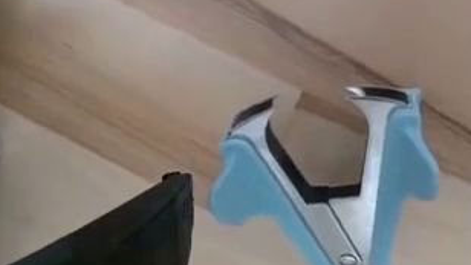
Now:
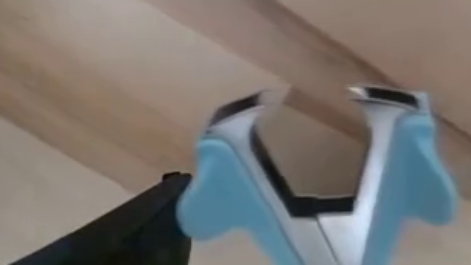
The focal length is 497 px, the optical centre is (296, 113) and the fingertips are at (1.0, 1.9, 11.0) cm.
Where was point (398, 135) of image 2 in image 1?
[390, 126]
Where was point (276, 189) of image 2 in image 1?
[292, 180]
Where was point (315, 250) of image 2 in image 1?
[330, 232]
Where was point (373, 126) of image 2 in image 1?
[370, 120]
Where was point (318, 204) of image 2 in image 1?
[330, 191]
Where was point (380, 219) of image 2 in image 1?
[382, 202]
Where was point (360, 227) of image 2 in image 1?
[367, 210]
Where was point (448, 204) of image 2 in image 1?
[435, 182]
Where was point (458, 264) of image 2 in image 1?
[457, 237]
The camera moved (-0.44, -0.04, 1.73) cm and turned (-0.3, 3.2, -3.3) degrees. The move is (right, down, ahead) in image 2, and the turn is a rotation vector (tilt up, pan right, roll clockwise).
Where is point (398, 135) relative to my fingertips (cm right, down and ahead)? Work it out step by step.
In image 1: (390, 126)
Lens distortion: small
Without the rotation = (390, 126) rotated by (0.3, -3.2, 3.3) degrees = (361, 128)
Disparity in x = 361 - 398 = -37 px
Pixels from centre = 361 - 296 = 65 px
Depth = (focal length · move right - pixels from centre · move ahead) / disparity = (497 · (-0.44) - 65 · 1.73) / (-37) = (-218.68 - 112.45) / (-37) = -331.13 / (-37) = 8.9 cm
Right of the camera = (x - centre x) · depth / focal length = (398 - 296) · 8.9 / 497 = 1.8 cm
Down from the camera = (y - centre y) · depth / focal length = (135 - 113) · 8.9 / 497 = 0.4 cm
From the fingertips = (right, down, depth) - fingertips = (1.8, 0.4, 8.9) - (1.0, 1.9, 11.0) = (0.8, -1.5, -2.1) cm
Between the fingers? no
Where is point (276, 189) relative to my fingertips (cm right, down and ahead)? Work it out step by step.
In image 1: (292, 180)
Lens distortion: small
Without the rotation = (292, 180) rotated by (0.3, -3.2, 3.3) degrees = (260, 176)
Disparity in x = 260 - 276 = -16 px
Pixels from centre = 260 - 296 = -36 px
Depth = (focal length · move right - pixels from centre · move ahead) / disparity = (497 · (-0.44) - (-36) · 1.73) / (-16) = (-218.68 - (-62.28)) / (-16) = -156.4 / (-16) = 9.8 cm
Right of the camera = (x - centre x) · depth / focal length = (276 - 296) · 9.8 / 497 = -0.4 cm
Down from the camera = (y - centre y) · depth / focal length = (189 - 113) · 9.8 / 497 = 1.5 cm
From the fingertips = (right, down, depth) - fingertips = (-0.4, 1.5, 9.8) - (1.0, 1.9, 11.0) = (-1.4, -0.4, -1.2) cm
Between the fingers? yes
